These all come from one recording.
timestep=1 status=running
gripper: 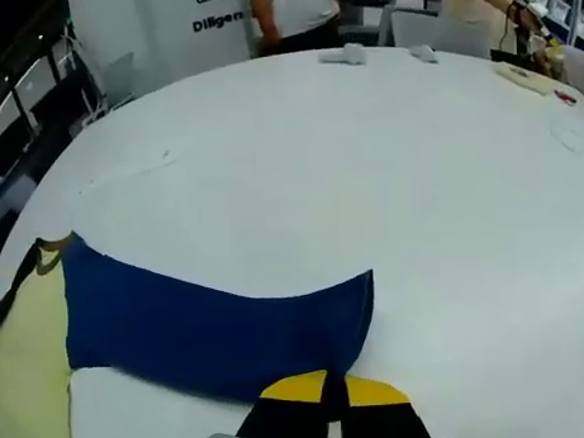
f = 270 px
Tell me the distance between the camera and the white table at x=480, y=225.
211 mm
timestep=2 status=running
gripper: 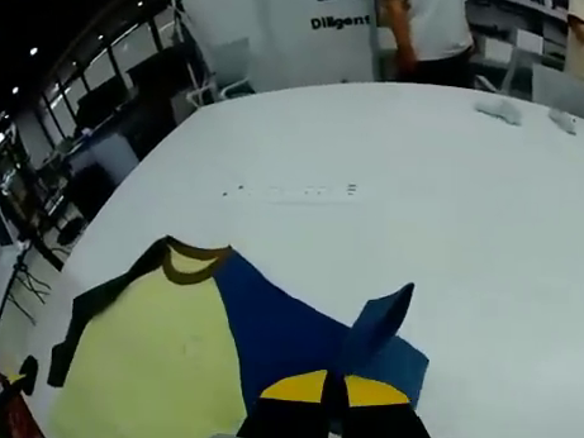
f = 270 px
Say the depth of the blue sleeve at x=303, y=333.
262 mm
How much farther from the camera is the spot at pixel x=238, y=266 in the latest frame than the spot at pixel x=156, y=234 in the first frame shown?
69 mm
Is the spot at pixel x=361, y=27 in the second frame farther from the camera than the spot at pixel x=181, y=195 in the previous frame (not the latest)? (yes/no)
yes
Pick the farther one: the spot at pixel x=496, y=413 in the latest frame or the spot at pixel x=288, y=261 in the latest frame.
the spot at pixel x=288, y=261 in the latest frame
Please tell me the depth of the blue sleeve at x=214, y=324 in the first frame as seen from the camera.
185 mm
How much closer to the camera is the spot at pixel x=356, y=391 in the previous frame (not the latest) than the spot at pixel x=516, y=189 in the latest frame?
248 mm
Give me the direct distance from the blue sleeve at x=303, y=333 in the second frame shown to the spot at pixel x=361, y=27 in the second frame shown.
2479 mm
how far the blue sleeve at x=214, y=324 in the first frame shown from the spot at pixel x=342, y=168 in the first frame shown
209 mm
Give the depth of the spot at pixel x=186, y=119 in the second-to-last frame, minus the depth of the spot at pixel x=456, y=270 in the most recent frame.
234 mm
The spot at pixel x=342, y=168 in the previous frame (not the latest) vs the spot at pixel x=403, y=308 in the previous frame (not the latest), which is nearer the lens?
the spot at pixel x=403, y=308 in the previous frame (not the latest)
